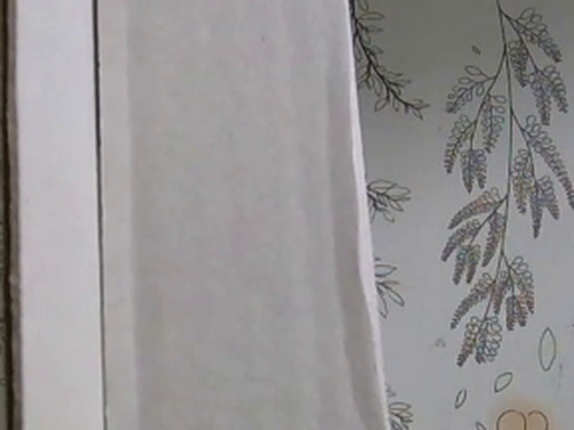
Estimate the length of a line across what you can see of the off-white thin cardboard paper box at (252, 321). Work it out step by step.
Physical size ~ 2.5 cm
Edge pixels: (106, 325), (373, 319)
Apparent size = sqrt((373 - 106)**2 + (325 - 319)**2) = 267 px
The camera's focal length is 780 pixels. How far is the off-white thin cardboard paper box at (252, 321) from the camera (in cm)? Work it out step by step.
Depth = focal length * physical size / apparent size = 780 * 2.5 / 267 = 7.3 cm
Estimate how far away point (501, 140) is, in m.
0.218
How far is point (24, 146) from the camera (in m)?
0.067
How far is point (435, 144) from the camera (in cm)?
21.9
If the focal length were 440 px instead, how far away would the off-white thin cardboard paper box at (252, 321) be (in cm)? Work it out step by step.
Depth = focal length * physical size / apparent size = 440 * 2.5 / 267 = 4.1 cm
